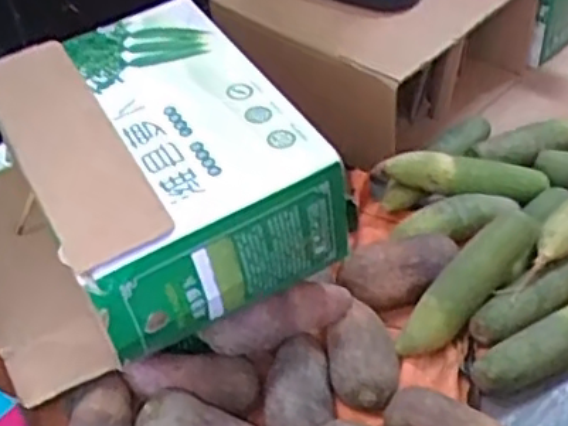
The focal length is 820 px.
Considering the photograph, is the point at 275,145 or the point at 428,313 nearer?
the point at 275,145

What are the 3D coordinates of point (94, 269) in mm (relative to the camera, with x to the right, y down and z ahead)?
(-159, 48, 688)

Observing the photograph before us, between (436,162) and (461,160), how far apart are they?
0.031 meters

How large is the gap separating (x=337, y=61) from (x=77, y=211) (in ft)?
1.567

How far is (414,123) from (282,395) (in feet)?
1.802

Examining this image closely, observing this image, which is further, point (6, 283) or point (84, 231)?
point (6, 283)

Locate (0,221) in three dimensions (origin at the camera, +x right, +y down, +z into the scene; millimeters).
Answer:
(-325, 10, 944)

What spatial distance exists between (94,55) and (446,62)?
0.485m

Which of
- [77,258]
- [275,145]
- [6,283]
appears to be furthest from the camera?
[6,283]

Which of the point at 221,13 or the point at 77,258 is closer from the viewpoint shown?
the point at 77,258

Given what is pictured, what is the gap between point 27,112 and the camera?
82.3 cm

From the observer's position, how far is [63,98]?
84.2 centimetres

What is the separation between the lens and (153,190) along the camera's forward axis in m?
0.751

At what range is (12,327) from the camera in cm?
82.4

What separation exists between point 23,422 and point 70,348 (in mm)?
80

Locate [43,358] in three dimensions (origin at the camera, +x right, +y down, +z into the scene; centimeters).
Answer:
(-23.3, 14.2, 79.3)

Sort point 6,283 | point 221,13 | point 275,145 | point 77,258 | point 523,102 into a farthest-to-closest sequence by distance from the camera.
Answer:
point 523,102, point 221,13, point 6,283, point 275,145, point 77,258

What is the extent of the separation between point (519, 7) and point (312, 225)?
0.671m

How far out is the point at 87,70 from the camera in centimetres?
89.2

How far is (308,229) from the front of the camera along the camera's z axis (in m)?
0.788

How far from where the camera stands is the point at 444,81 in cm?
118.0

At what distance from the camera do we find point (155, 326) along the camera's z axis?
0.740 meters

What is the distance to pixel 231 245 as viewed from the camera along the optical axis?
74.5cm
